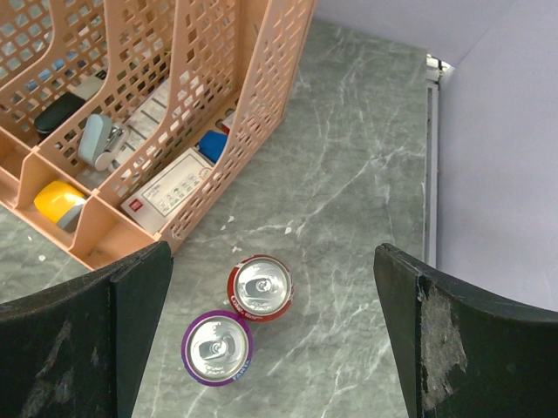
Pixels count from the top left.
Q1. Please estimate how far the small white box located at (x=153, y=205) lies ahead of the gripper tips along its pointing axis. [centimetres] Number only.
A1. 17.5

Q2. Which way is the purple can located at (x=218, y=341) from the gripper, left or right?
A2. left

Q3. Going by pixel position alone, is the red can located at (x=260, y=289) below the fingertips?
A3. yes

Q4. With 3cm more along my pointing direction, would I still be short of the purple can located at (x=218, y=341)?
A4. no

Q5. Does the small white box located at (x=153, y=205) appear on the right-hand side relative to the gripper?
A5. no

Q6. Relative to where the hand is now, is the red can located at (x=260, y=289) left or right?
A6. left

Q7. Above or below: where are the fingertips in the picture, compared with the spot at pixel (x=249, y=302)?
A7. above

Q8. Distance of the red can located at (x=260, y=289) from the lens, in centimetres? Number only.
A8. 31.9

